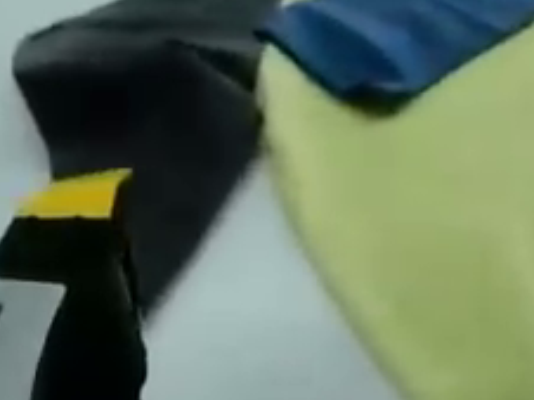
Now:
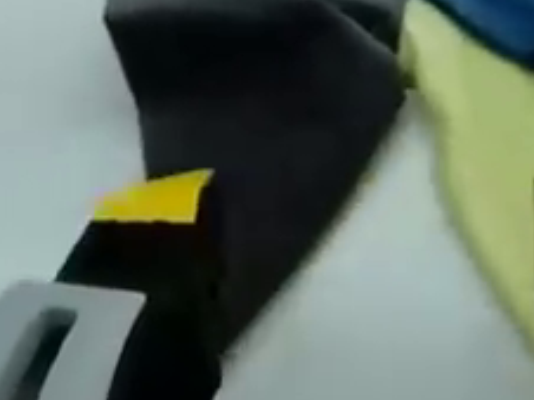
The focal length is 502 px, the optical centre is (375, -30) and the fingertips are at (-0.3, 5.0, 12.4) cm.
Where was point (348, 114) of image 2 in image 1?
[210, 152]
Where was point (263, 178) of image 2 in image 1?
[144, 206]
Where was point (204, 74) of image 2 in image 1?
[98, 117]
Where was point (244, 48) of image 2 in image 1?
[125, 96]
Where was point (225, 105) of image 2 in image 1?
[113, 144]
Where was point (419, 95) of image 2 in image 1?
[267, 132]
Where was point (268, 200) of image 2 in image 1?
[146, 230]
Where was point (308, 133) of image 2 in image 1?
[178, 170]
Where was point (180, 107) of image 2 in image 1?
[82, 147]
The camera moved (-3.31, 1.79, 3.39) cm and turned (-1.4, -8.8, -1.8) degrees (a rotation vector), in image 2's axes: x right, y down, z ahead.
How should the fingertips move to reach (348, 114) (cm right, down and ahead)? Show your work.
In image 1: (210, 152)
Lens distortion: too large to triangulate
Estimated depth ≈ 16.9 cm
Right of the camera ≈ -0.9 cm
Down from the camera ≈ 5.0 cm
Offset = (right, down, depth) - fingertips = (-0.9, 5.0, 16.9) - (-0.3, 5.0, 12.4) = (-0.6, 0.0, 4.5) cm
Would closing now pinch that exact spot? no
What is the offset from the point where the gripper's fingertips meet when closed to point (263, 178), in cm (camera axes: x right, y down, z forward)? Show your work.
In image 1: (144, 206)
Lens distortion: too large to triangulate
Estimated depth ≈ 15.1 cm
Right of the camera ≈ -3.7 cm
Down from the camera ≈ 6.8 cm
Offset = (right, down, depth) - fingertips = (-3.7, 6.8, 15.1) - (-0.3, 5.0, 12.4) = (-3.4, 1.8, 2.7) cm
Would closing now pinch that exact spot? no
